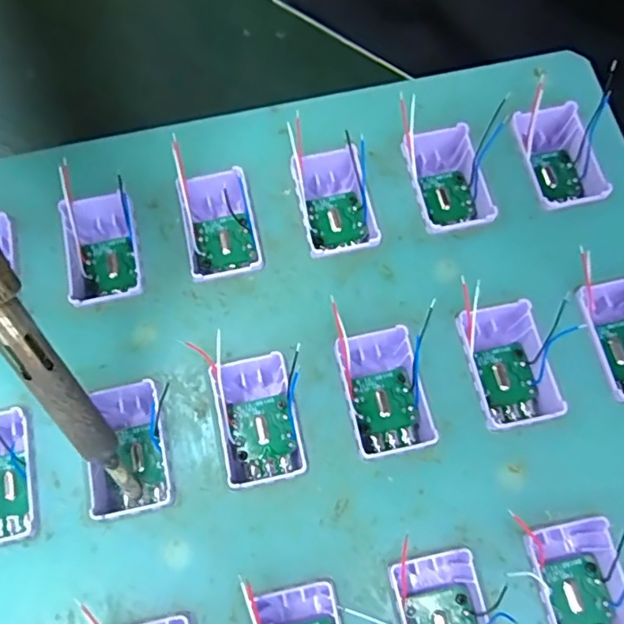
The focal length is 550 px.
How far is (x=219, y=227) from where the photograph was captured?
0.534 ft

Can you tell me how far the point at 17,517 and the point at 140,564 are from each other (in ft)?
0.120

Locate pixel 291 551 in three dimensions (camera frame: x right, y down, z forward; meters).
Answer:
(-0.005, 0.055, 0.120)

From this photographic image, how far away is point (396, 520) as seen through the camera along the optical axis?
4.77 inches

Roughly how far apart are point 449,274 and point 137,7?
6.69 inches

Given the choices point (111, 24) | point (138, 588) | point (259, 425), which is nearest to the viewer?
point (138, 588)

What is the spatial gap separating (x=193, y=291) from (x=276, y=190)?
0.037 metres

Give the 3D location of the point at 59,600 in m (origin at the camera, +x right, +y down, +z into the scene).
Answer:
(-0.056, 0.065, 0.117)

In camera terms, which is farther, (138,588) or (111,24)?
(111,24)

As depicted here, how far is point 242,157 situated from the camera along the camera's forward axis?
163 mm

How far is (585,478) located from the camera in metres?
0.123

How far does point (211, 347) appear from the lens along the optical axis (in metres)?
0.140

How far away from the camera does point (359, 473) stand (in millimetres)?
127

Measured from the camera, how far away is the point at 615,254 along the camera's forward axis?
146 millimetres

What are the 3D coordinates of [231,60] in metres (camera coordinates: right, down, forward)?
(-0.029, -0.090, 0.215)

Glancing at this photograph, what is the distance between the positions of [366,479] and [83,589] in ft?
0.224

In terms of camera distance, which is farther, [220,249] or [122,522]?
[220,249]

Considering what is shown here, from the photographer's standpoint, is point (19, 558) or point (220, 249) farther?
point (220, 249)

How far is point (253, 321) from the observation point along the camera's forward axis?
14.3cm

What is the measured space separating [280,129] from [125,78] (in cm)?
8.9

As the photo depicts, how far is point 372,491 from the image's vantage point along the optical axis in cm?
12.4

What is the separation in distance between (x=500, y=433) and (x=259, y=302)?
0.069 metres

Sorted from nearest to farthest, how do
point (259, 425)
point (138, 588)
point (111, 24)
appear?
point (138, 588) < point (259, 425) < point (111, 24)
